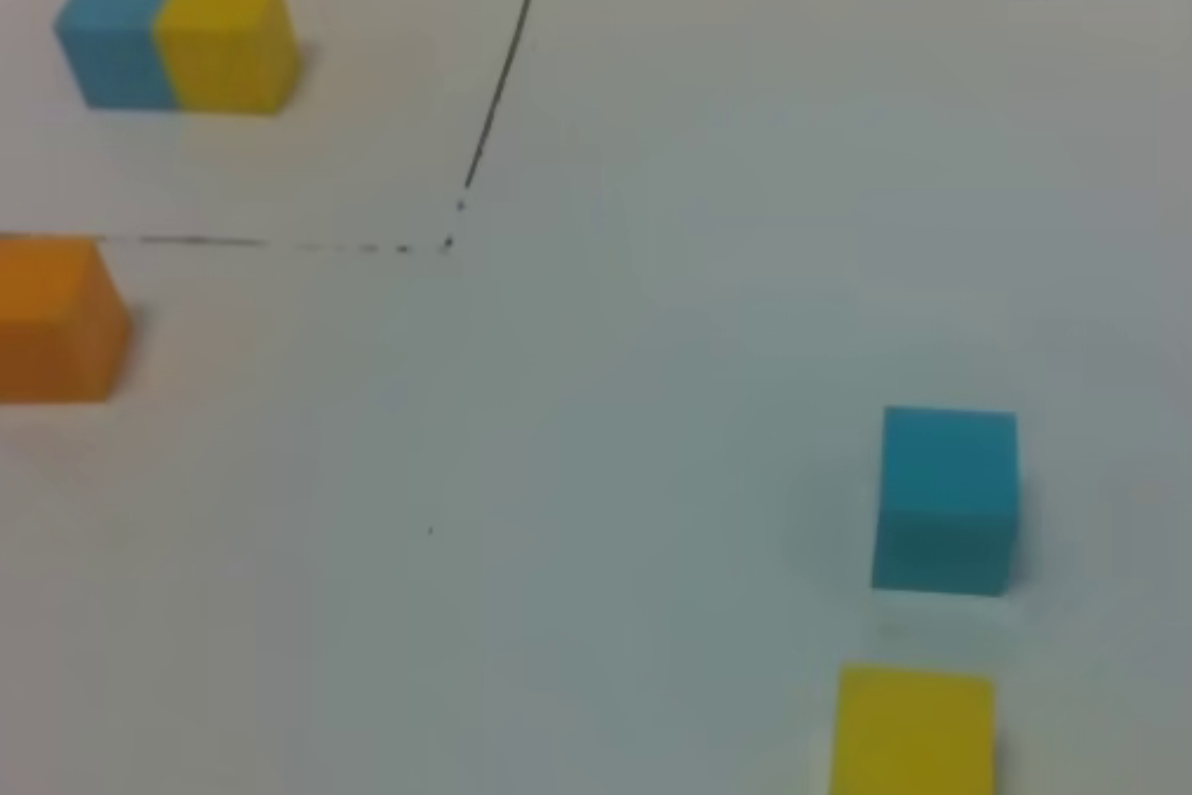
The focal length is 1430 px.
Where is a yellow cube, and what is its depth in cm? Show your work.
Location: (913, 770)
Edge pixels: (831, 765), (994, 780)
Size in pixels = sqrt((994 - 831)^2 + (780 - 765)^2) = 164 px
Real size ≈ 4.0 cm
Depth = focal length * real size / size in pixels = 1430 * 4.0 / 164 = 34.9 cm
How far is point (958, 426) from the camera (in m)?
0.42
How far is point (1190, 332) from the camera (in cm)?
49.5
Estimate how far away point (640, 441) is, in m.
0.47
